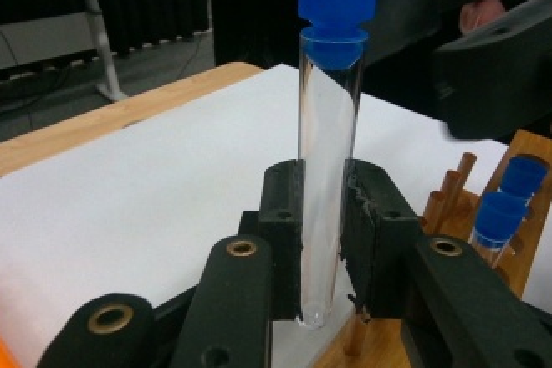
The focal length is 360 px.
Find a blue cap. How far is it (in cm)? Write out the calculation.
Location: (502, 208)
Edge pixels: (490, 246), (507, 194)
Apparent span = √((507 - 490)² + (246 - 194)²) = 55 px
Actual span ≈ 2.3 cm
Distance = focal length × actual span / apparent span = 360 × 2.3 / 55 = 15.1 cm
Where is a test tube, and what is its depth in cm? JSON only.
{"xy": [330, 56], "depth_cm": 6.4}
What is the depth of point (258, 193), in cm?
33.2
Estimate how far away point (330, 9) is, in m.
0.060
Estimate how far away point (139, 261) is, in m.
0.265
